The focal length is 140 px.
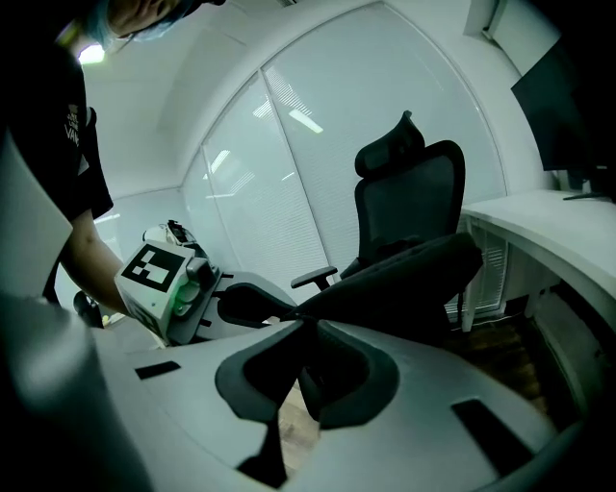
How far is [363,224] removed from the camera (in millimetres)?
710

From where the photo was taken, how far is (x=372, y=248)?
65.5 cm

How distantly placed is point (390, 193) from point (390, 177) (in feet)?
0.221

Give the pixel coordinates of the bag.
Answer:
(404,279)

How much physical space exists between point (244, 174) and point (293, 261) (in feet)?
3.009

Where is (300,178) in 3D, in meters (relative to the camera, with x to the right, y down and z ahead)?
(-0.063, -0.475, 0.962)

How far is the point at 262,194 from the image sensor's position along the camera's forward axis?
3.837ft

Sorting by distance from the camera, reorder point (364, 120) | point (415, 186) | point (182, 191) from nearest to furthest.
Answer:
1. point (415, 186)
2. point (364, 120)
3. point (182, 191)

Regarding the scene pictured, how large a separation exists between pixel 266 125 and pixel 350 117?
683mm

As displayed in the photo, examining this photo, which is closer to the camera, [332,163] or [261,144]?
[332,163]

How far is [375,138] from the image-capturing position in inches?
26.03

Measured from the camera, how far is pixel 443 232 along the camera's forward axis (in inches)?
12.64

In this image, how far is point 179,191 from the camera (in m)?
1.959

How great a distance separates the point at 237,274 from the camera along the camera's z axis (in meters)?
0.181

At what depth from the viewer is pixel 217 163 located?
4.484 feet

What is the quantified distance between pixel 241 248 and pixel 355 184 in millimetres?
1345

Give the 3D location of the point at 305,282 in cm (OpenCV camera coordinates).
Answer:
(-2.0, 17.5, 69.7)

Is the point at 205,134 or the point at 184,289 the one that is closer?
the point at 184,289
